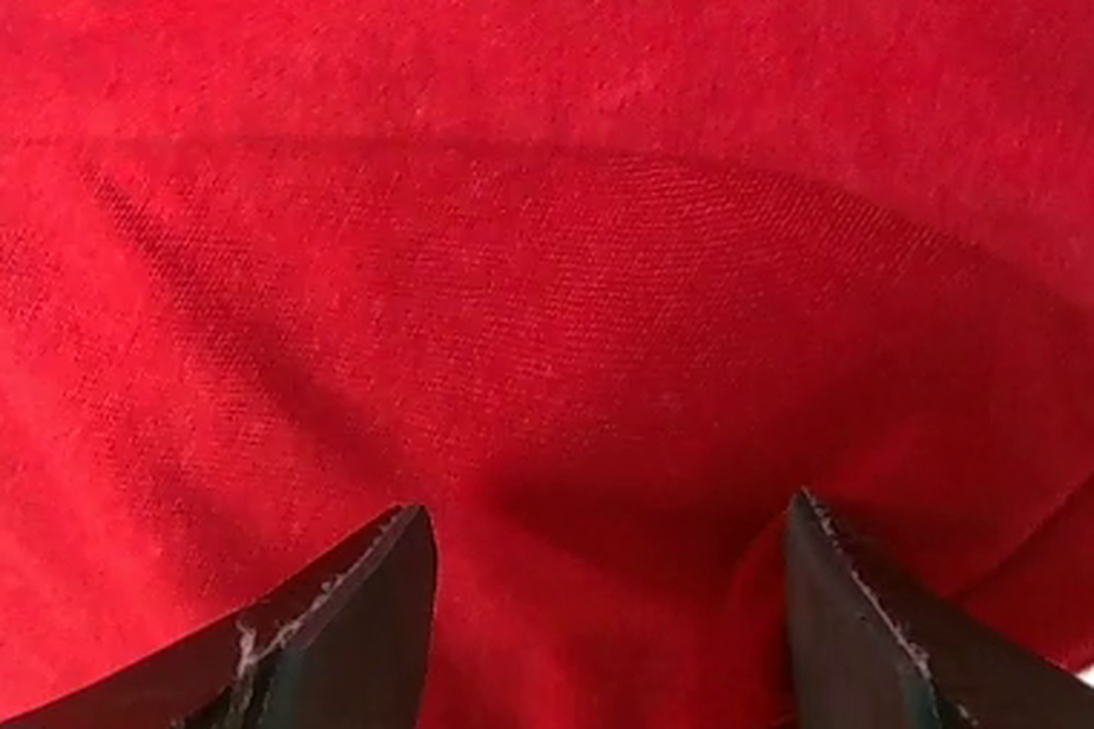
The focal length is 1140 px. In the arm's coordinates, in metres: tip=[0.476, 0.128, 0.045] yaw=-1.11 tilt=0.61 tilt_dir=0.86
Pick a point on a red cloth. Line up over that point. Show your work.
Red cloth: pixel (581, 116)
Going straight down, the gripper lands at: (609, 522)
Offset right in the picture ≈ -0.001 m
Offset up in the picture ≈ 0.052 m
Picture right, in the arm's axes = (cos(yaw), sin(yaw)) = (cos(-1.11), sin(-1.11)) = (0.445, -0.896)
Picture up, in the arm's axes = (-sin(yaw), cos(yaw)) = (0.896, 0.445)
Move = offset right * picture right + offset up * picture up = -0.001 * (0.445, -0.896) + 0.052 * (0.896, 0.445) = (0.046, 0.024) m
New position = tip + move = (0.476, 0.128) + (0.046, 0.024) = (0.522, 0.152) m
Length of the move = sqrt(0.046^2 + 0.024^2) = 0.052 m
Lined up already (within 0.02 m)? 0.052 >= 0.02, so no
